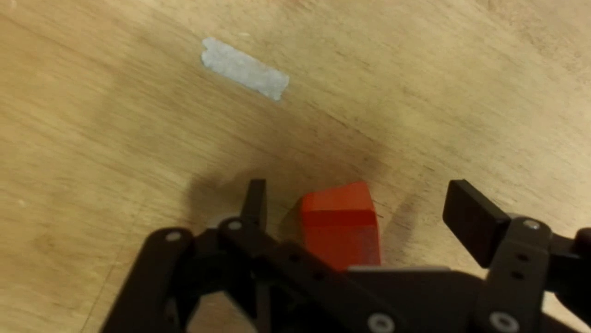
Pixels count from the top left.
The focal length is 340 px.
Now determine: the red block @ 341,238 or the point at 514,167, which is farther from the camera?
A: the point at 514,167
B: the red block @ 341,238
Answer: A
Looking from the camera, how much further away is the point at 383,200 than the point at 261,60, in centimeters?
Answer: 2.4 centimetres
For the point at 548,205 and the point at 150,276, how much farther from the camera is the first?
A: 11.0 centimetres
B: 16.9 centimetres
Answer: A
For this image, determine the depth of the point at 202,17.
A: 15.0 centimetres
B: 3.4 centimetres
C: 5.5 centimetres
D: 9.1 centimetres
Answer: A
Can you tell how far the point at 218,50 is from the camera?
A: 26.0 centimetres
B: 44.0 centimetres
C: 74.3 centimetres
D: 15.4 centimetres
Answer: D
